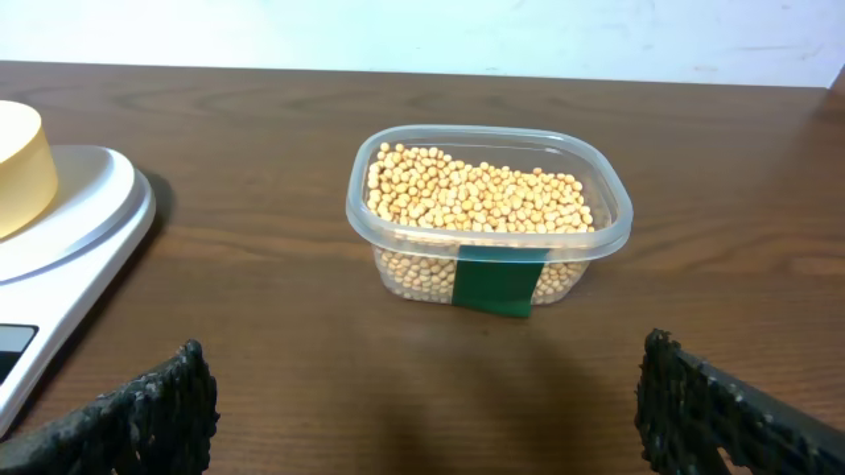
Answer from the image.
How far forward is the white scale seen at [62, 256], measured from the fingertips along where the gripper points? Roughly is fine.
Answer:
I'd say 0.15 m.
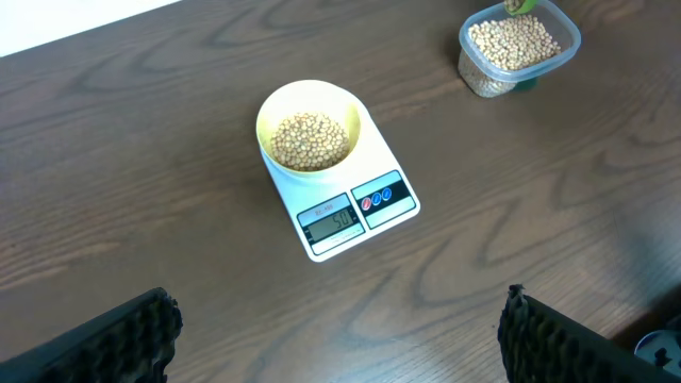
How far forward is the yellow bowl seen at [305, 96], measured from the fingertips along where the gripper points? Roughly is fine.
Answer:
I'd say 0.35 m.
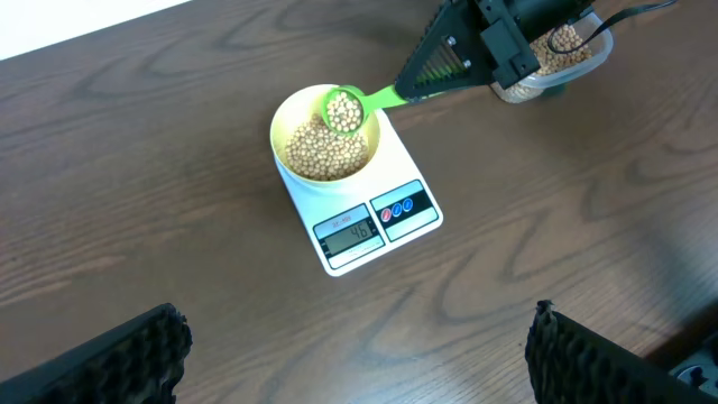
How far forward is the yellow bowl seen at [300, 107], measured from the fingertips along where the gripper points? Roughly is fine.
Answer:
I'd say 0.35 m.
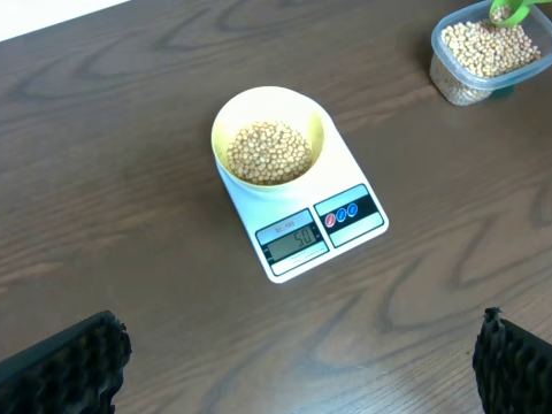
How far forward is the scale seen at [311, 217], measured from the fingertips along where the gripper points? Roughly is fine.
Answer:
I'd say 0.30 m.
